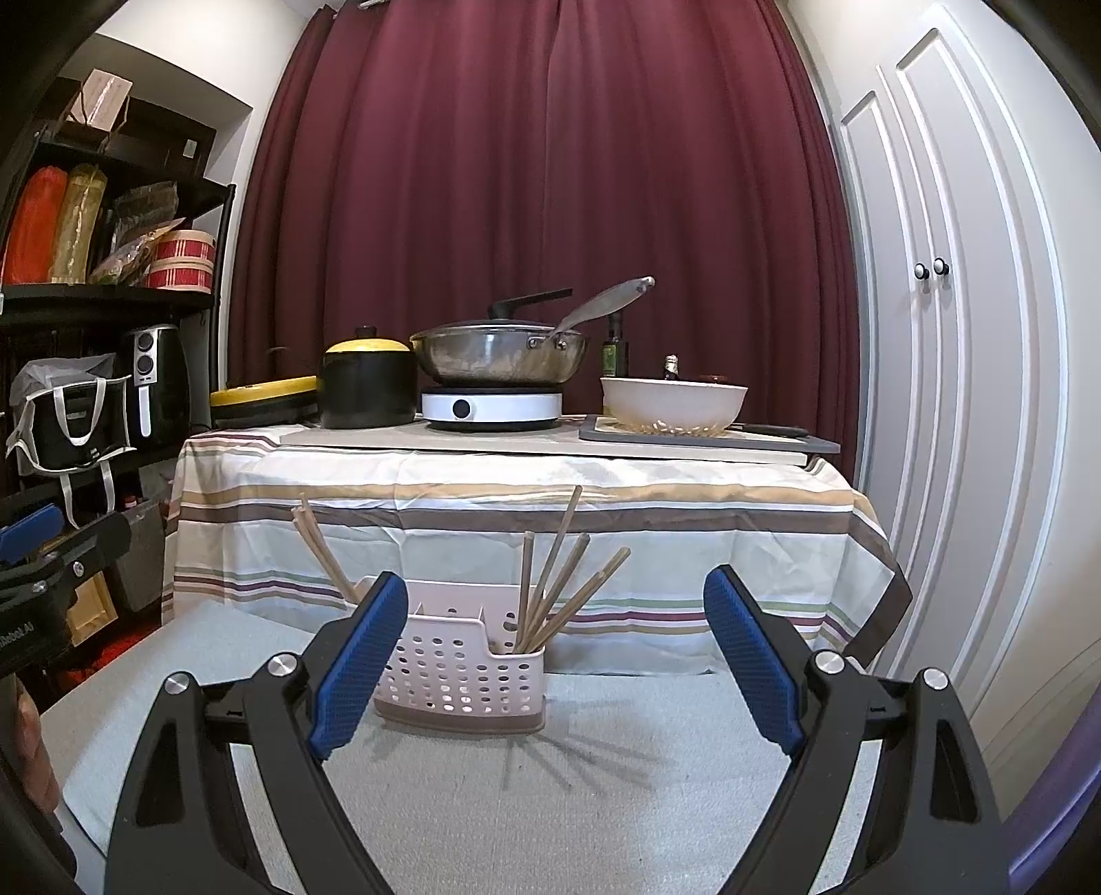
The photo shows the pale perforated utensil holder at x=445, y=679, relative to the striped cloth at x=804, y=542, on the left.
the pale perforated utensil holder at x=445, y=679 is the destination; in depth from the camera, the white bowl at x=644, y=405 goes closer
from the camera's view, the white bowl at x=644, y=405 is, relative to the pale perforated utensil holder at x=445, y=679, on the right.
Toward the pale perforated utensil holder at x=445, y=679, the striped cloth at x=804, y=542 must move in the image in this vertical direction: down.
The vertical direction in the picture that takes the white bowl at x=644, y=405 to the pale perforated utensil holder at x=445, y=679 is down.
